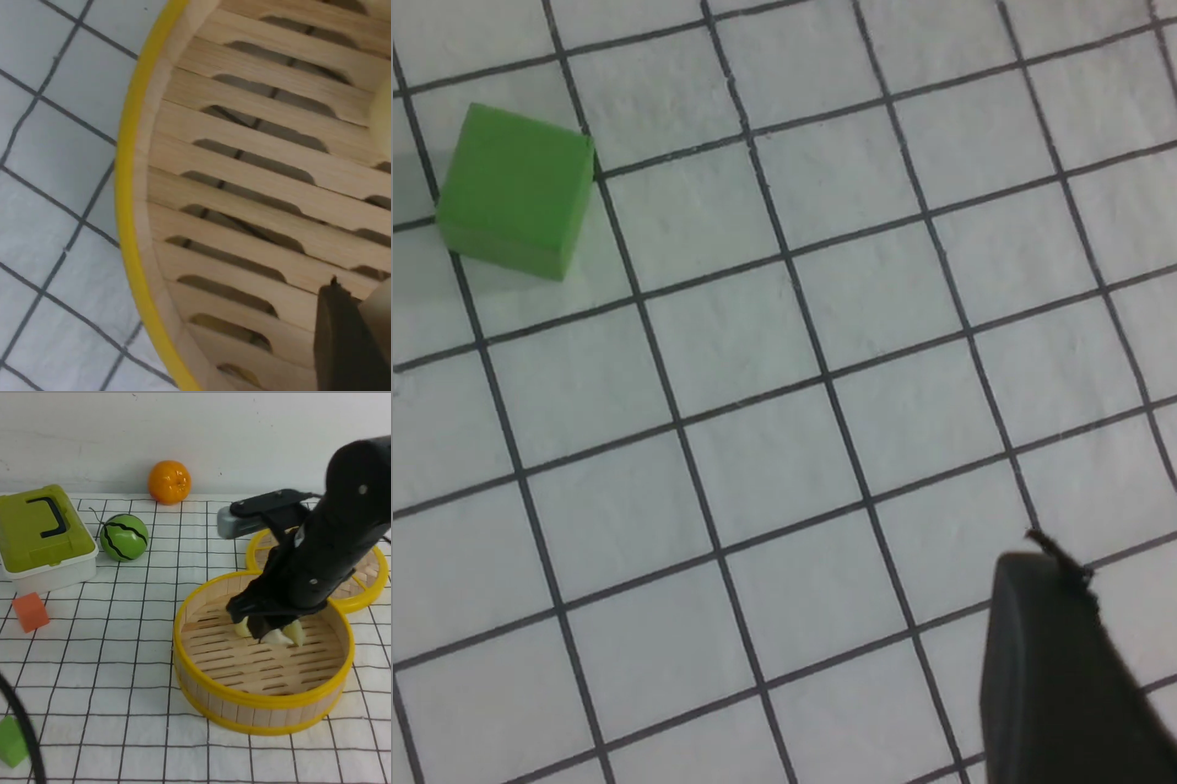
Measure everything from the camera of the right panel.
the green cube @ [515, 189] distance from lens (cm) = 30.6
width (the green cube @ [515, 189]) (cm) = 3.9
